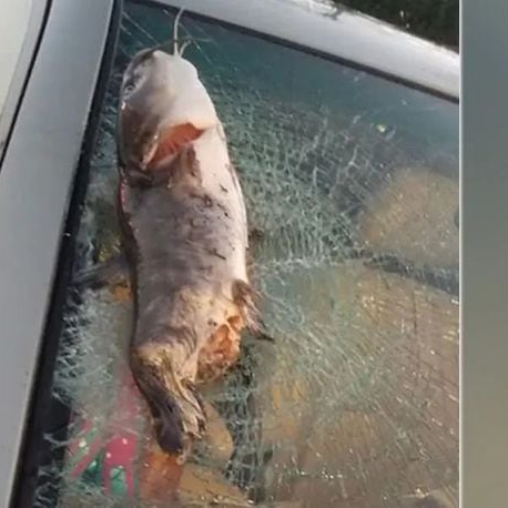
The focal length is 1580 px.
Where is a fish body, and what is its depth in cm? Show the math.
Location: (181, 243)
Endpoints: (168, 53), (188, 449)
Span in pixels = sqrt((188 - 168)**2 + (449 - 53)**2) = 397 px
Real span ~ 42.0 cm
Depth = focal length * real span / span in pixels = 1580 * 42.0 / 397 = 167.2 cm
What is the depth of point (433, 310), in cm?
171.8
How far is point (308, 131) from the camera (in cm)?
171.2
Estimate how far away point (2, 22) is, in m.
1.65
